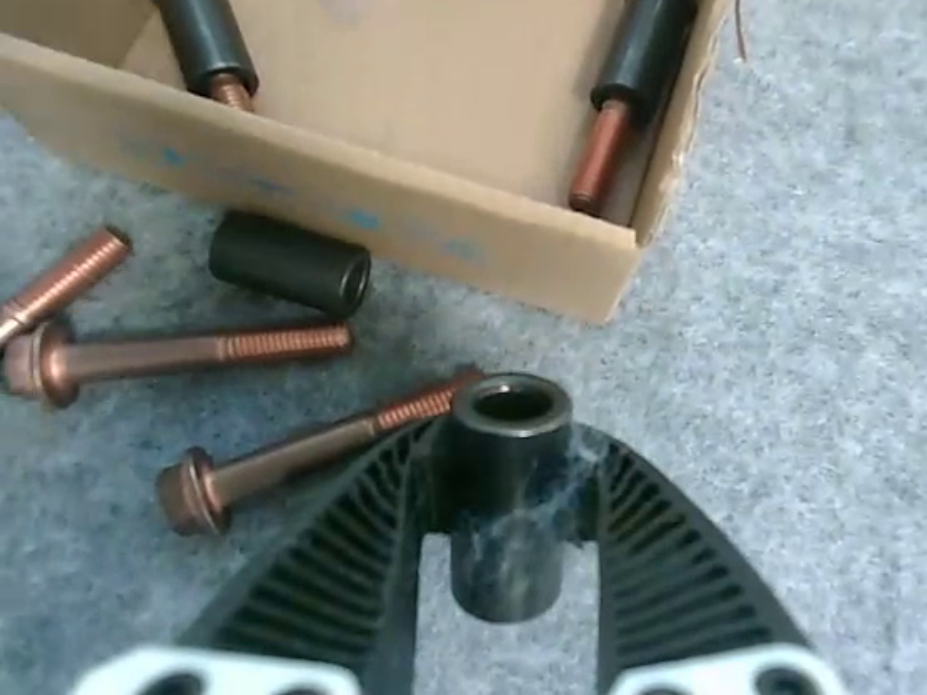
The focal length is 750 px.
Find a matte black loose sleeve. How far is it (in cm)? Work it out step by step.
Location: (292, 265)
Edge pixels: (212, 238), (367, 289)
Span in the image = √((367 − 212)² + (289 − 238)²) = 163 px
True span ≈ 3.8 cm
Depth = focal length × true span ÷ span in the image = 750 × 3.8 ÷ 163 = 17.5 cm
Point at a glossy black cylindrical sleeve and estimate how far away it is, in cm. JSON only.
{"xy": [503, 514], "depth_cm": 10.9}
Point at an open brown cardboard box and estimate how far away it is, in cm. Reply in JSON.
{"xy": [368, 203], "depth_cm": 16.3}
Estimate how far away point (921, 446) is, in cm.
18.6
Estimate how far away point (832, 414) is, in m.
0.19
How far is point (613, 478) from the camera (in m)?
0.11
